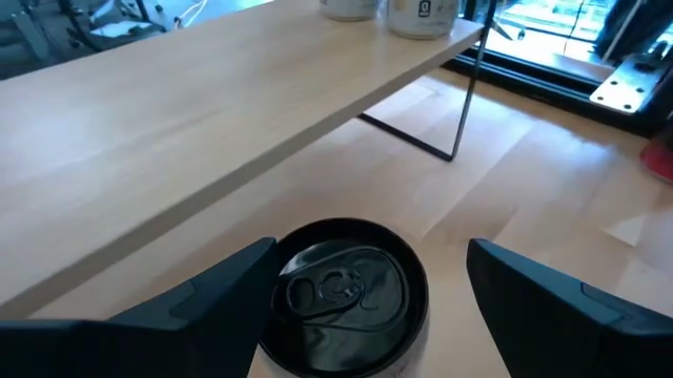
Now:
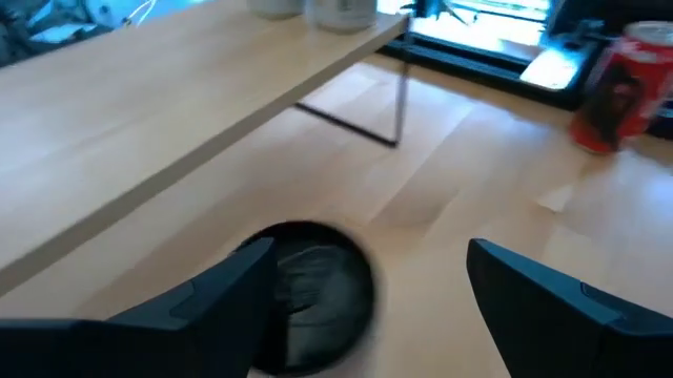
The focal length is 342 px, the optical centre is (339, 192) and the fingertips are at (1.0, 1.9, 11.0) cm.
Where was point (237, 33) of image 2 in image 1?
[303, 35]
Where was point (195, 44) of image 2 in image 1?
[258, 46]
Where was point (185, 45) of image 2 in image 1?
[248, 46]
